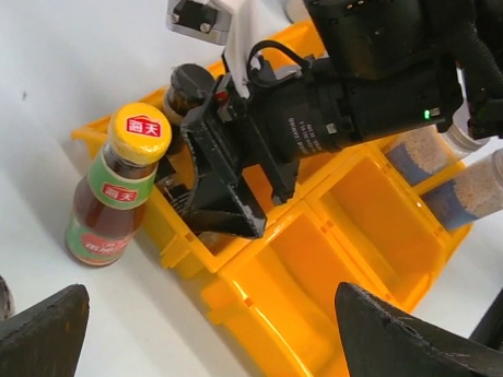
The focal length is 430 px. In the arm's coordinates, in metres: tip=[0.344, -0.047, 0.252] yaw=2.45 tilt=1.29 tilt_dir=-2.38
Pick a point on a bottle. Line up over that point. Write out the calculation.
Bottle: at (110, 197)
Where the gripper would land: (111, 367)
Error right in the image ≈ -0.026 m
Error up in the image ≈ 0.090 m
Image right, in the arm's axes = (cos(yaw), sin(yaw)) = (cos(2.45), sin(2.45)) = (-0.770, 0.638)
Image up, in the arm's axes = (-sin(yaw), cos(yaw)) = (-0.638, -0.770)
Move = error right × image right + error up × image up = -0.026 × (-0.770, 0.638) + 0.090 × (-0.638, -0.770) = (-0.037, -0.086) m
New position = tip + move = (0.344, -0.047) + (-0.037, -0.086) = (0.307, -0.133) m
Distance to move = √((-0.037)² + (-0.086)²) = 0.094 m
Lined up before the move (within 0.02 m)? 0.094 ≥ 0.02, so no
